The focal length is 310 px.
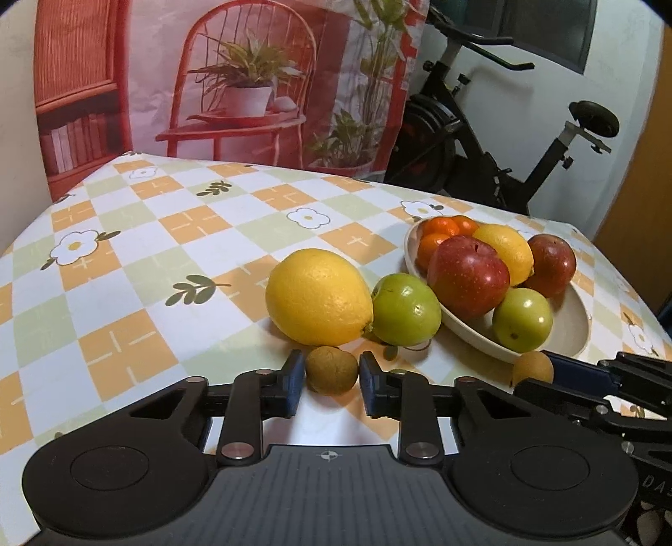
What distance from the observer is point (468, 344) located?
21.5cm

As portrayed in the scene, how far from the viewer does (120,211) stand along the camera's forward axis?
10.85 inches

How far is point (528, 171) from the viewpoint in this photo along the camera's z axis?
1.149 metres

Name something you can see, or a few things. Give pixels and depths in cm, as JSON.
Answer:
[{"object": "small olive-brown round fruit", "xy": [332, 369], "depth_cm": 14.9}]

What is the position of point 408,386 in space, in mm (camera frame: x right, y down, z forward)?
(26, 33, 97)

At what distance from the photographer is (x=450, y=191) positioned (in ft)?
4.195

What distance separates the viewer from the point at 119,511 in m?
0.035

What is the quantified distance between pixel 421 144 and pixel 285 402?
53.00 inches

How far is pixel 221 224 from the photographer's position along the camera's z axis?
282 millimetres

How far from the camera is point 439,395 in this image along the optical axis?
0.315ft

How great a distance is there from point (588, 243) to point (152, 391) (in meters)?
0.695

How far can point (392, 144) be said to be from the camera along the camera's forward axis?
4.037 feet

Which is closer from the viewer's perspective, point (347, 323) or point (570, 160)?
point (347, 323)

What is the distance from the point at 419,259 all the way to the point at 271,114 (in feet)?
2.387

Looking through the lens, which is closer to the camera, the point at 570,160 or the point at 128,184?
the point at 128,184

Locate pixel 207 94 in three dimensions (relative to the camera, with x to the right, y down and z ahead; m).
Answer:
(-0.294, -0.452, 0.612)

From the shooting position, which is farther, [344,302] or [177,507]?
[344,302]

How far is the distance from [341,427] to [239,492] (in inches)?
4.57
